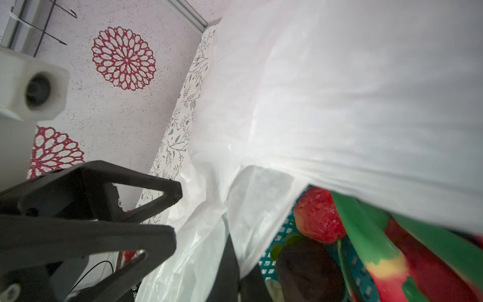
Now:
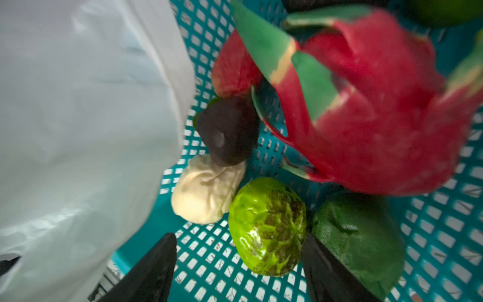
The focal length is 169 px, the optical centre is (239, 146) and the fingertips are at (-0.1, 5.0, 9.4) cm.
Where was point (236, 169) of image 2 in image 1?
out of view
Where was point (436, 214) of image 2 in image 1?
out of view
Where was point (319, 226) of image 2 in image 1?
out of view
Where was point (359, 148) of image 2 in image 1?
out of view
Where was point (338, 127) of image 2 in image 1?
out of view
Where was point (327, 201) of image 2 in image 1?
out of view
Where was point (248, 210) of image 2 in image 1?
out of view
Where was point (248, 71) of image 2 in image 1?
[336, 226]
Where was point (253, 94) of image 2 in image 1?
[339, 252]
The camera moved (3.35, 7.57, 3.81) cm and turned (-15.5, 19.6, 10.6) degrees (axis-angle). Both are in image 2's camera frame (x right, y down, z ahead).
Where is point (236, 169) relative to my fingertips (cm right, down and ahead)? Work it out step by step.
Same point in image 1: out of view, so can't triangulate
Depth by eye ≈ 17.6 cm
Right of the camera ≈ -0.3 cm
Down from the camera ≈ 2.2 cm
Offset = (right, down, depth) − fingertips = (-0.3, 2.2, 17.6) − (-0.1, 5.0, 9.4) = (-0.2, -2.8, 8.2) cm
Between the fingers? no
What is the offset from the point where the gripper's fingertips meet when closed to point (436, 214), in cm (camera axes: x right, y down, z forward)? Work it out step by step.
Same point in image 1: out of view, so can't triangulate
Depth by eye ≈ 11.9 cm
Right of the camera ≈ 13.9 cm
Down from the camera ≈ 4.4 cm
Offset = (right, down, depth) − fingertips = (13.9, 4.4, 11.9) − (-0.1, 5.0, 9.4) = (14.0, -0.6, 2.5) cm
Between the fingers? no
